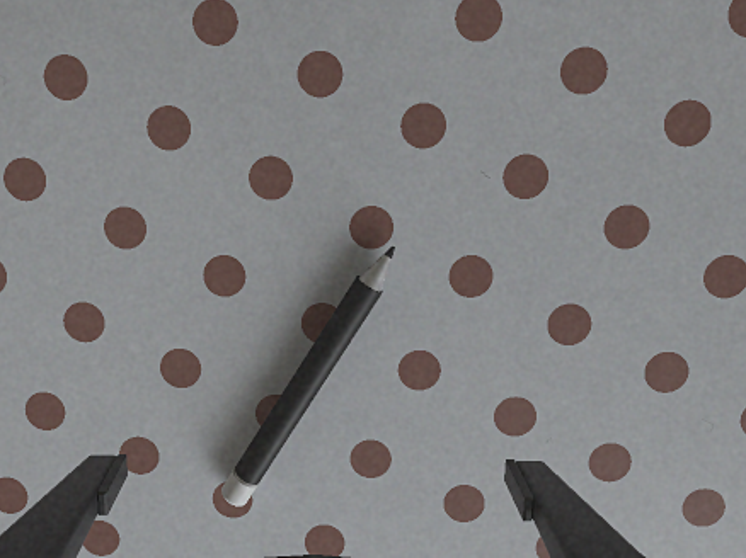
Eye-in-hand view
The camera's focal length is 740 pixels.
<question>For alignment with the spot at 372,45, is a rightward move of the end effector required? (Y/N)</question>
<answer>Y</answer>
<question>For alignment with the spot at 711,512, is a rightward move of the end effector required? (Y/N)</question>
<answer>Y</answer>
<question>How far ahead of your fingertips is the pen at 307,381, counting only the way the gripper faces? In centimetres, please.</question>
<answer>5.2</answer>
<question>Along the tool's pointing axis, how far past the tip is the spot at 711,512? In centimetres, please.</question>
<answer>5.3</answer>
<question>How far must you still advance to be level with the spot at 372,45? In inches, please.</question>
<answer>2.4</answer>
